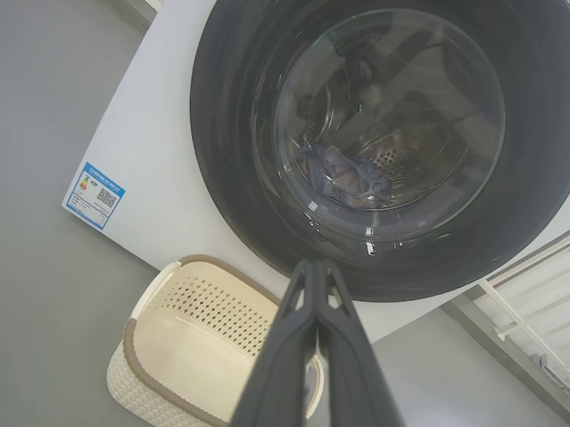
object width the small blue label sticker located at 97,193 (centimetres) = 7.0
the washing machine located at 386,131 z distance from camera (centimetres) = 43.8
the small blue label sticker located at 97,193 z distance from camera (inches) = 19.0
